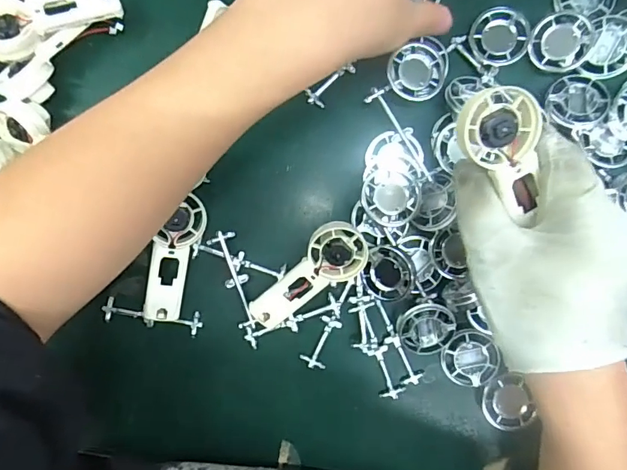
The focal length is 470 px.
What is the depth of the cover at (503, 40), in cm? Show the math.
Edge pixels: (468, 36), (530, 36)
Actual size ≈ 4.2 cm
Apparent size = 530 − 468 = 62 px
Depth = focal length × actual size / apparent size = 470 × 4.2 / 62 = 31.8 cm
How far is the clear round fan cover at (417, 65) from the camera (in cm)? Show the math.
Edge pixels: (419, 37), (419, 102)
Actual size ≈ 4.3 cm
Apparent size = 102 − 37 = 65 px
Depth = focal length × actual size / apparent size = 470 × 4.3 / 65 = 31.1 cm
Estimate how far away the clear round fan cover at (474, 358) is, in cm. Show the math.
Edge pixels: (439, 358), (500, 358)
Actual size ≈ 4.2 cm
Apparent size = 500 − 439 = 61 px
Depth = focal length × actual size / apparent size = 470 × 4.2 / 61 = 32.4 cm
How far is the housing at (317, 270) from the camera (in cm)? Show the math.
Edge pixels: (357, 230), (267, 329)
Actual size ≈ 9.2 cm
Apparent size = √((357 − 267)² + (329 − 230)²) = 134 px
Depth = focal length × actual size / apparent size = 470 × 9.2 / 134 = 32.3 cm
